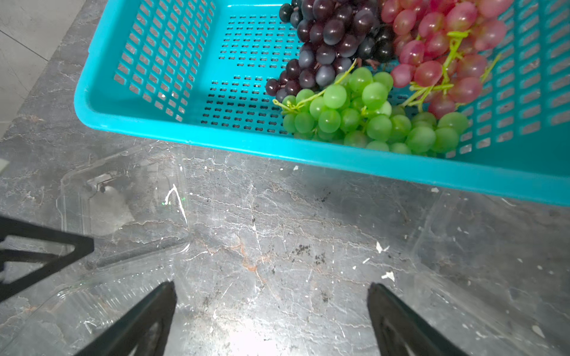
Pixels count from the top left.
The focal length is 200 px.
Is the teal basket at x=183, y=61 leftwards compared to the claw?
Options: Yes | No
Yes
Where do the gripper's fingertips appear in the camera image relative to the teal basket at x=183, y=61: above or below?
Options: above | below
below
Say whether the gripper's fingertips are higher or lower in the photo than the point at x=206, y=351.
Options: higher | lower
higher
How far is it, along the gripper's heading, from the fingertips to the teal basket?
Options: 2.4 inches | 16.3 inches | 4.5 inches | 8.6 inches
8.6 inches
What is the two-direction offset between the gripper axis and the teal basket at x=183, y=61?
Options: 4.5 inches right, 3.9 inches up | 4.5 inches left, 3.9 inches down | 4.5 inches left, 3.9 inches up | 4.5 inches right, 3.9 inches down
4.5 inches left, 3.9 inches up
